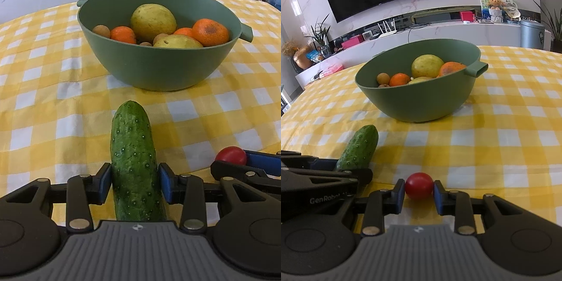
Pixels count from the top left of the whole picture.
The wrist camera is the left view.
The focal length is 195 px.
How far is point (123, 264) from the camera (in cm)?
4.4
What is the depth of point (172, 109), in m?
0.214
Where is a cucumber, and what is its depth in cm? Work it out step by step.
Location: (134, 156)
Edges: (111, 167), (156, 159)
Apparent size = √((156 - 111)² + (167 - 159)²) = 46 px
Real size ≈ 3.3 cm
Distance = focal length × real size / apparent size = 195 × 3.3 / 46 = 14.0 cm
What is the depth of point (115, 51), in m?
0.166
